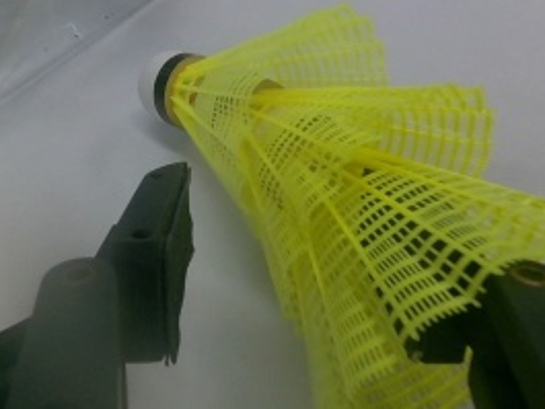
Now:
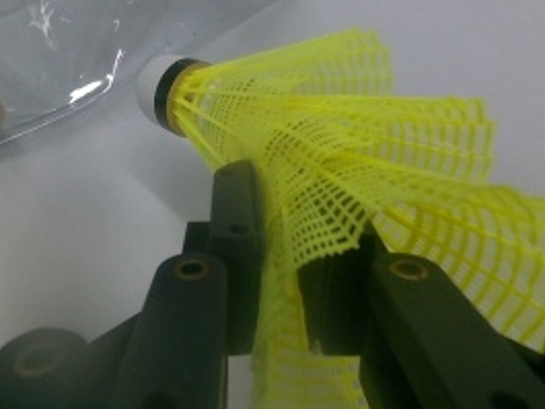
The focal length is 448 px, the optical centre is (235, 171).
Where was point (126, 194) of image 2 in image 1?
out of view
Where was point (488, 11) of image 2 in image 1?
out of view
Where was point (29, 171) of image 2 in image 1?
out of view
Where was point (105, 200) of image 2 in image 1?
out of view
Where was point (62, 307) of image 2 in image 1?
out of view
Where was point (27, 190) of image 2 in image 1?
out of view
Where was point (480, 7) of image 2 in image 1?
out of view
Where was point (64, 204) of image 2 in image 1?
out of view
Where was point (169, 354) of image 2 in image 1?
on the gripper
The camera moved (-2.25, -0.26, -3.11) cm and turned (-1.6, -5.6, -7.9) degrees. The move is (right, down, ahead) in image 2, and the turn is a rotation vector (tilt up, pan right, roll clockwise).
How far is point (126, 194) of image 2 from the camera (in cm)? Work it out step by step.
Match in image 1: out of view, so can't triangulate
Depth by eye ≈ 18.1 cm
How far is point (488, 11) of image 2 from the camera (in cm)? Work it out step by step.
Match in image 1: out of view, so can't triangulate
Depth by eye ≈ 23.1 cm
